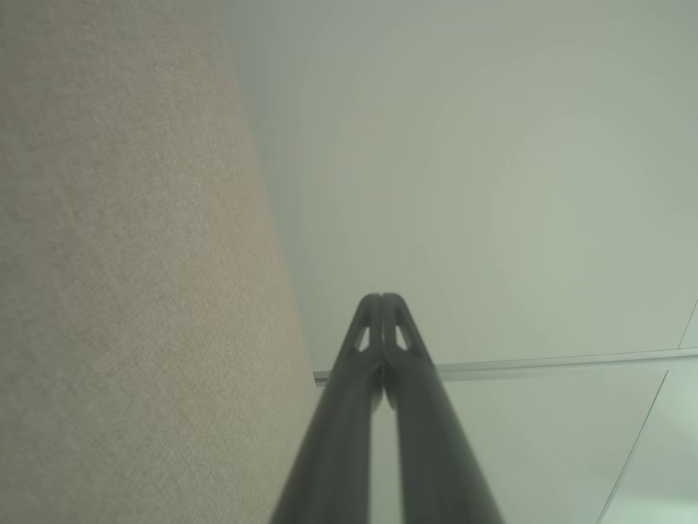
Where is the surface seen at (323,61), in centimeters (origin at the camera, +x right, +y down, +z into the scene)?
(-4.0, -33.6, 61.8)

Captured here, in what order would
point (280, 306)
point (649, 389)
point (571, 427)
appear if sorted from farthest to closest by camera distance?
point (571, 427) → point (649, 389) → point (280, 306)

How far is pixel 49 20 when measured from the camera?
0.162 meters

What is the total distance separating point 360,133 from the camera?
0.667 meters

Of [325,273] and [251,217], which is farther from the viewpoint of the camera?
[325,273]

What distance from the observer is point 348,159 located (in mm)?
690

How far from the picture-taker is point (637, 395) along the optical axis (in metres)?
0.844

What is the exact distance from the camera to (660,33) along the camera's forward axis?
0.518 m

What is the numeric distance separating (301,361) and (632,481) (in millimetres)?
1175

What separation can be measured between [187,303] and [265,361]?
0.133 metres

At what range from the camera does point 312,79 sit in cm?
63.1

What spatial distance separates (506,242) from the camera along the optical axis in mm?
734

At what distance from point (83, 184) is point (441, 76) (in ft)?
1.949

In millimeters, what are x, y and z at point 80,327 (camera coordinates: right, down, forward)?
(-115, 28, 161)

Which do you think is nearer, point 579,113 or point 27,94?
point 27,94

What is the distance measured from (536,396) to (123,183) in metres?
1.013

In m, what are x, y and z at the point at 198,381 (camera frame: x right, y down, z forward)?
(-0.097, 0.078, 0.239)

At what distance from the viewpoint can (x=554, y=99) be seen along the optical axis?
0.604m

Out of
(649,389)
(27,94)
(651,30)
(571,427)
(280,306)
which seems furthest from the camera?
(571,427)

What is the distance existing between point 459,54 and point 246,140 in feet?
1.383

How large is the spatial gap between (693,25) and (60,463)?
2.860ft

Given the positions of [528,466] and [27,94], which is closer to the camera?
[27,94]

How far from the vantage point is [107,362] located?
0.568 feet
